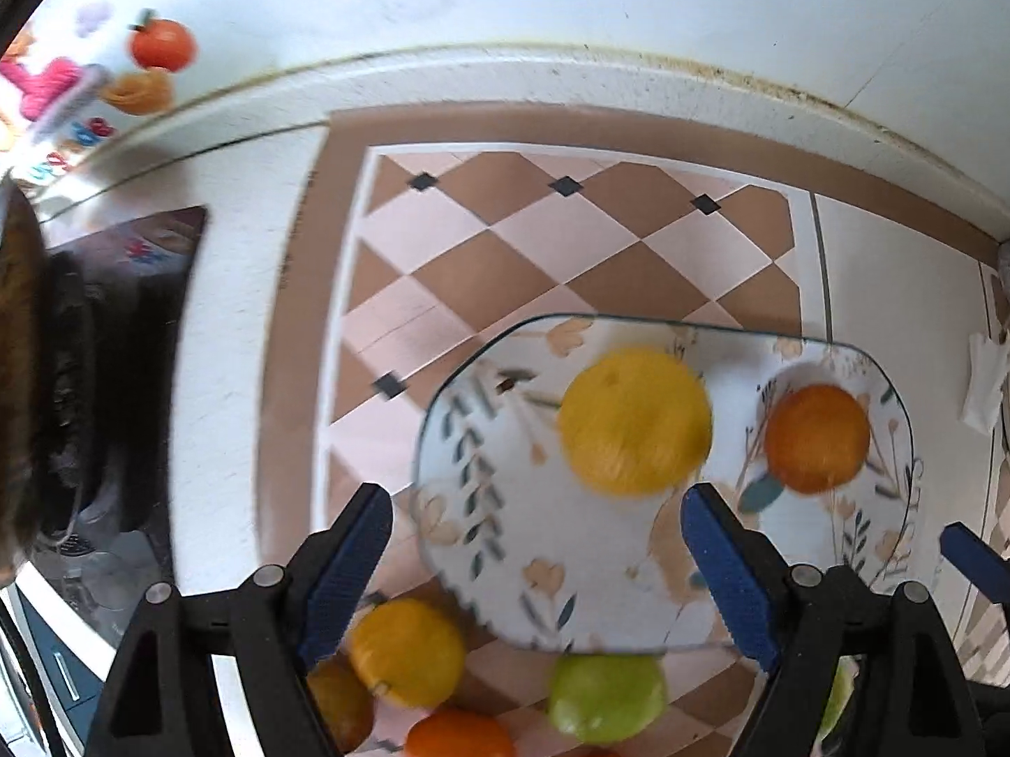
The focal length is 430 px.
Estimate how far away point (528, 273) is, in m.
0.220
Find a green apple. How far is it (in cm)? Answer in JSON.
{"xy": [604, 695], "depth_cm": 14.8}
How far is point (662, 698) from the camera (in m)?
0.155
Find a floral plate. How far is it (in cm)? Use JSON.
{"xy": [502, 566], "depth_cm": 19.1}
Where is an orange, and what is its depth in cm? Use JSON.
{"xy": [817, 437], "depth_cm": 15.5}
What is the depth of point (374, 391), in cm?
21.4
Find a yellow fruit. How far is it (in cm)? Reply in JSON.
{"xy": [632, 418], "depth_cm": 14.5}
